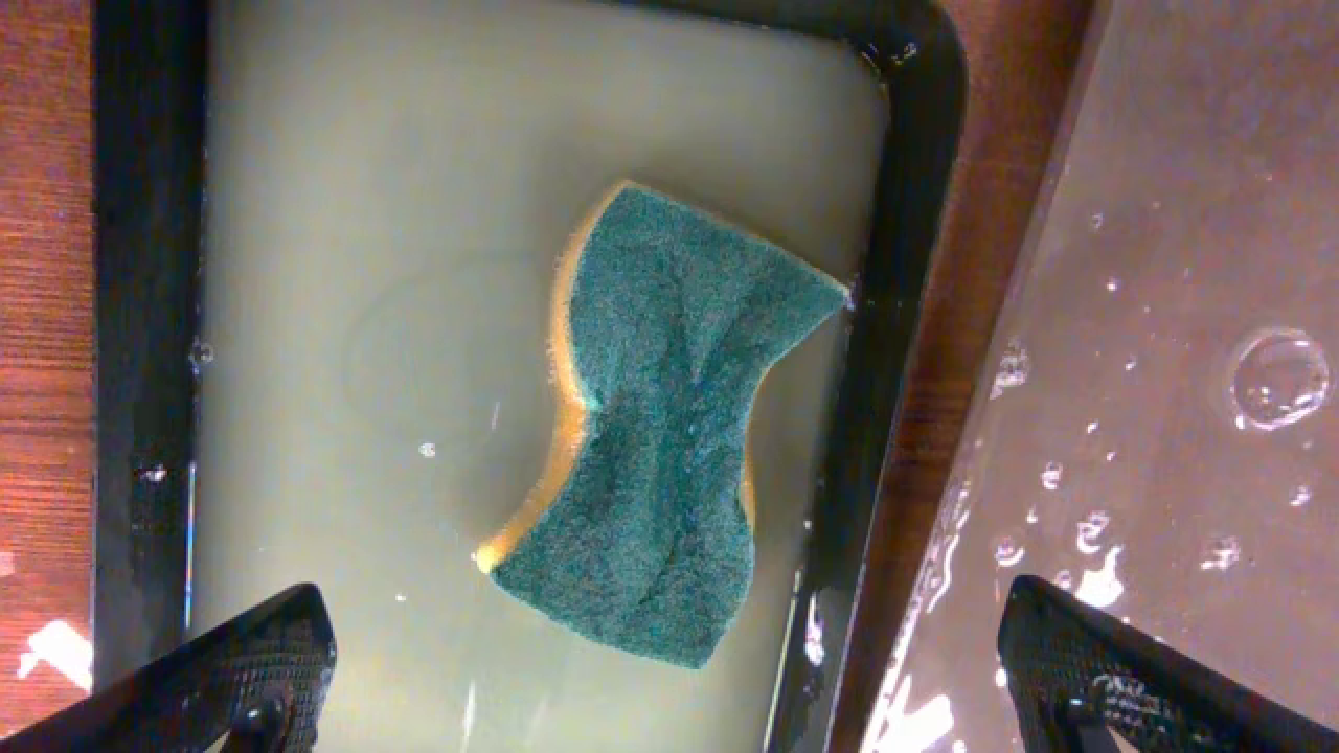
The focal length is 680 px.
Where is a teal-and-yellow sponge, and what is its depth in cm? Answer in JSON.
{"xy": [670, 419], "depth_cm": 17.7}
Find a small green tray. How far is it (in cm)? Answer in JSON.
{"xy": [126, 314], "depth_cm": 15.6}
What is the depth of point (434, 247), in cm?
18.5
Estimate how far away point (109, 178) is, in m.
0.147
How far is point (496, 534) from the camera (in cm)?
20.1
